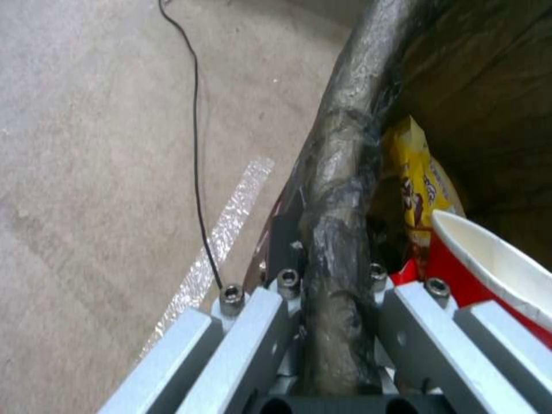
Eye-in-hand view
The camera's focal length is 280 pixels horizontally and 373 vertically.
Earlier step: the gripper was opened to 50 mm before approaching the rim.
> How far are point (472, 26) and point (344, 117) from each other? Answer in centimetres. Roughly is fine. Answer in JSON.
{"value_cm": 13}
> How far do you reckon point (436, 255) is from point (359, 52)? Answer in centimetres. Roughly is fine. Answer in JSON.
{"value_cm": 14}
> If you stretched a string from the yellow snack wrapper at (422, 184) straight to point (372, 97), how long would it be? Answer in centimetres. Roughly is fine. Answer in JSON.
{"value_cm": 13}
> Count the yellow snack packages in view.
There is one yellow snack package.
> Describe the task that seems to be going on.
The gripper seems to be grasping the plastic-covered rim of a trash bin, perhaps to move it or handle its liner.
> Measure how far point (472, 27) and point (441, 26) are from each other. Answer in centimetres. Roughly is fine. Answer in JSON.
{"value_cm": 2}
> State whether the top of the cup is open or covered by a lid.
Open, no lid
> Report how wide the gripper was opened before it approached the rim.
The gripper was opened to 50 mm.
